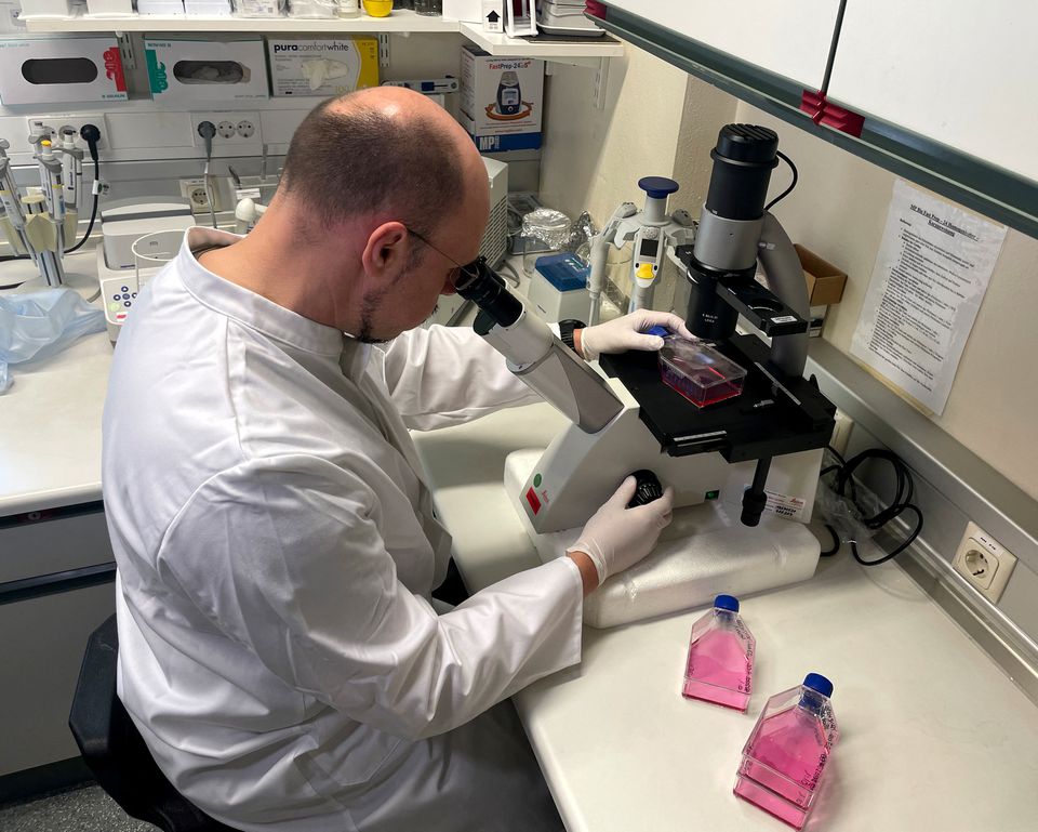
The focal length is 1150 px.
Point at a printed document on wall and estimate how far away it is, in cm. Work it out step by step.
Location: (925, 292)
Opposite edges: (905, 392), (944, 201)
Size in the image = √((944 - 905)² + (392 - 201)²) = 195 px
Physical size ≈ 27.4 cm
Distance from the camera = focal length × physical size / size in the image = 1150 × 27.4 / 195 = 161.6 cm
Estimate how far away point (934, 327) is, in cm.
161.2
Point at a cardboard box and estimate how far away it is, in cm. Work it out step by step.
Location: (205, 69)
Opposite edges: (148, 67), (266, 73)
Size in the image = √((266 - 148)² + (73 - 67)²) = 118 px
Physical size ≈ 23.4 cm
Distance from the camera = focal length × physical size / size in the image = 1150 × 23.4 / 118 = 228.1 cm
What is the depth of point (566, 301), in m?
2.050
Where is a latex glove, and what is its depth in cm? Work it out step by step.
Location: (628, 333)
Opposite edges: (581, 344), (683, 321)
Size in the image = √((683 - 581)² + (344 - 321)²) = 105 px
Physical size ≈ 15.2 cm
Distance from the camera = focal length × physical size / size in the image = 1150 × 15.2 / 105 = 166.5 cm
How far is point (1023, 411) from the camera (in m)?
1.510
